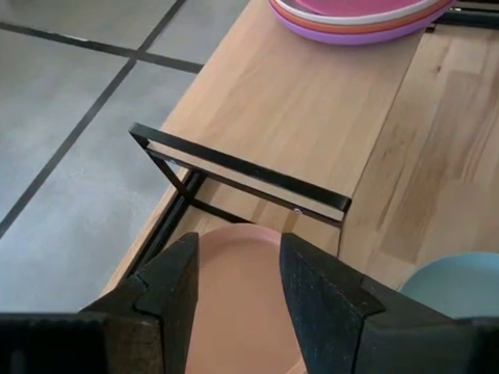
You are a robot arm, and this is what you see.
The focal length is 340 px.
### fingertips—the peach plate located at (236, 291) distance? A rough figure will do.
Close to 30cm.

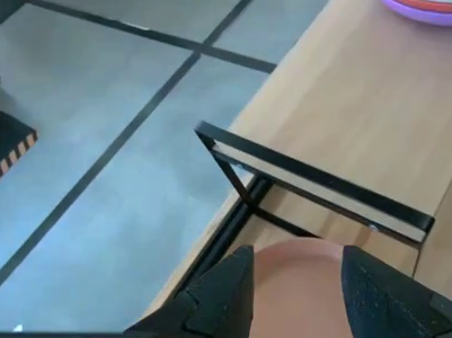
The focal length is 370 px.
### fingertips—the peach plate located at (294, 320) distance? A rough figure will do.
Close to 30cm.

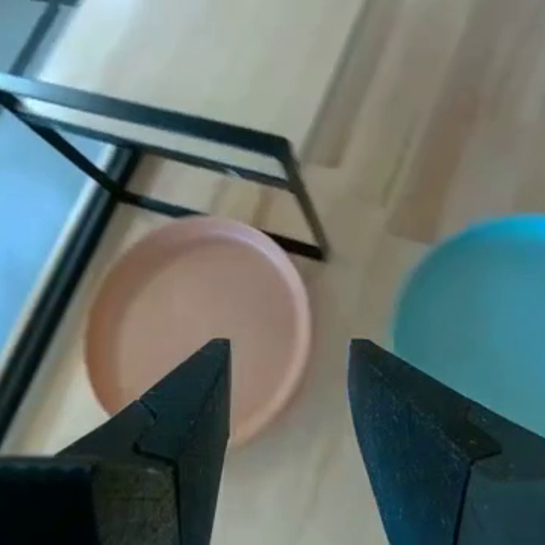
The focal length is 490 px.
### fingertips—the grey-teal plate located at (536, 341) distance? A rough figure will do.
Close to 29cm.

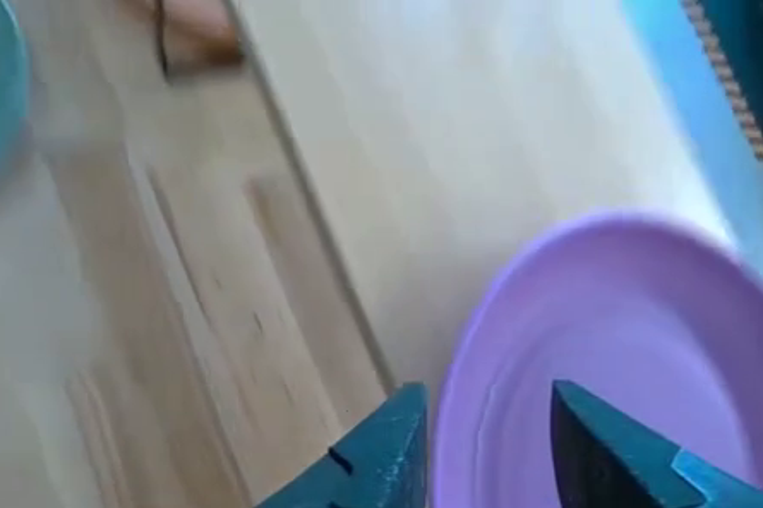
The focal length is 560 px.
### fingertips—the purple plate located at (655, 378) distance? A rough figure will do.
Close to 15cm.

